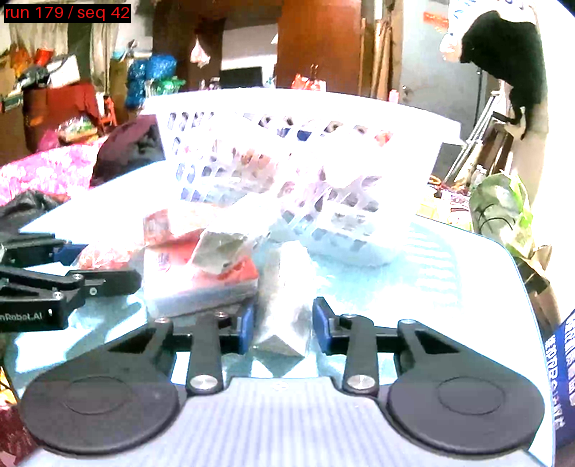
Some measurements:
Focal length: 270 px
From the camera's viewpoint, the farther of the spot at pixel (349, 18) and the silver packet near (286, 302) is the spot at pixel (349, 18).
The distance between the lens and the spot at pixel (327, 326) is 0.10 m.
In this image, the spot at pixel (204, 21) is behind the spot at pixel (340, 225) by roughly 2.02 m.
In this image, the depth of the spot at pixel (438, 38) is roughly 1.61 m.
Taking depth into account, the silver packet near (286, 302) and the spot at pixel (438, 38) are 2.75 m apart.
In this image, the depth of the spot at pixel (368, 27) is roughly 1.78 m.
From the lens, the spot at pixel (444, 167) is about 2.16 m away.
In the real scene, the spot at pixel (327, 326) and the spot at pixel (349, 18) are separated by 2.52 m, point to point.
